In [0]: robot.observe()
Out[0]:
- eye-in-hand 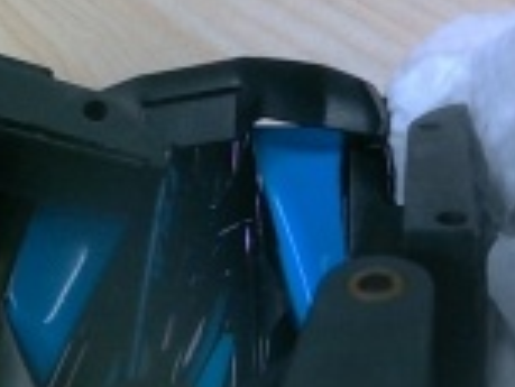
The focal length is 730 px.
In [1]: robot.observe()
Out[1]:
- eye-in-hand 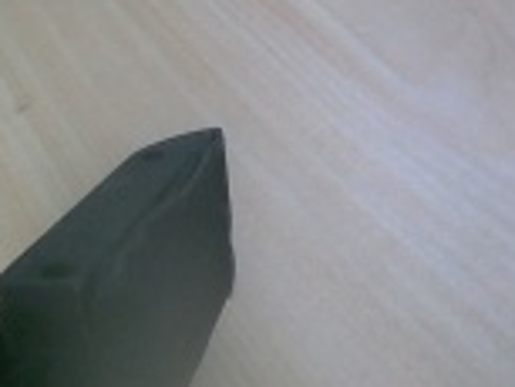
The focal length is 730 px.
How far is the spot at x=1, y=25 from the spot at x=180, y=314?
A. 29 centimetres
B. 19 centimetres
B
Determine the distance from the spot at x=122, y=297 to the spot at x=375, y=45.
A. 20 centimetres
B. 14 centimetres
B
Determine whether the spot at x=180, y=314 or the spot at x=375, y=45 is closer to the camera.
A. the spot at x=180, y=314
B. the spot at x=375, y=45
A
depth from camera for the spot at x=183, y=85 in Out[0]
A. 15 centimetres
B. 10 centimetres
B
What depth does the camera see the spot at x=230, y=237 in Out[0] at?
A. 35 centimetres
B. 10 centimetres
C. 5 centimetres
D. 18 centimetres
B
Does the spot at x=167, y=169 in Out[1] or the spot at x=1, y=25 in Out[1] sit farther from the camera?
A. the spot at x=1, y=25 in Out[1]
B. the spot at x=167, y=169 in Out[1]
A
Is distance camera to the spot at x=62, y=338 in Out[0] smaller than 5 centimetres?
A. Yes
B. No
B
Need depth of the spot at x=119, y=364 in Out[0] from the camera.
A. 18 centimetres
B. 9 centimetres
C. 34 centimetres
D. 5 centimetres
B
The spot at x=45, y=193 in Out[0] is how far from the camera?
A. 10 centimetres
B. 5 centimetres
A
